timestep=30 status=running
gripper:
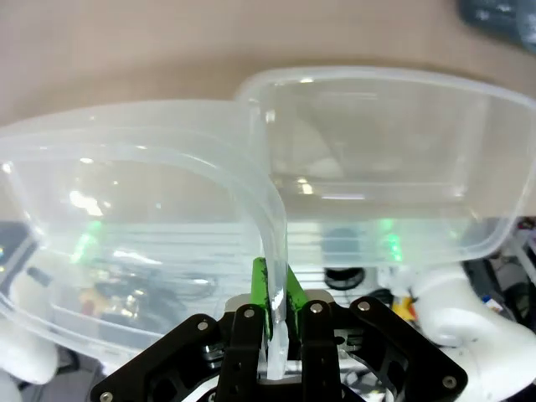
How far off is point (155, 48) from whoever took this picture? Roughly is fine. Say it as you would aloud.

Twenty-nine centimetres.

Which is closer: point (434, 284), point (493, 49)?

Point (493, 49).

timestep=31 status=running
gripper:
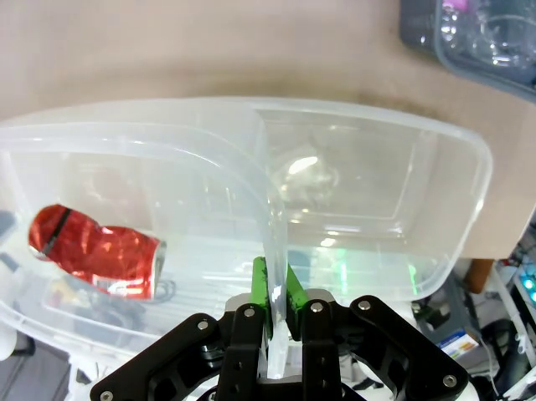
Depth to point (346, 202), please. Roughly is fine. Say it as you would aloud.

Thirty-seven centimetres.

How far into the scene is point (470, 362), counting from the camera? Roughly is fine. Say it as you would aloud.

One hundred eighty-three centimetres.

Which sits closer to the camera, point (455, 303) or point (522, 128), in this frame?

Point (522, 128).

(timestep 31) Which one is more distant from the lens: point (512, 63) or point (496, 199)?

Point (496, 199).

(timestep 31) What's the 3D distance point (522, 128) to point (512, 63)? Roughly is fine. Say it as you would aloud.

Nineteen centimetres.

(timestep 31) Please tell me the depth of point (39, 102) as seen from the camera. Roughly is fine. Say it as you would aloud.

Thirty-three centimetres.

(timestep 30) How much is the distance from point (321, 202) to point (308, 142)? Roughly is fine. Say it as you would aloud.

Nine centimetres.

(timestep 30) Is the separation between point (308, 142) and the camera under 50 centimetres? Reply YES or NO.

YES.

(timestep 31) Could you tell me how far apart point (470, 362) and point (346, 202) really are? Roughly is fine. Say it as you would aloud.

Two hundred forty-six centimetres.

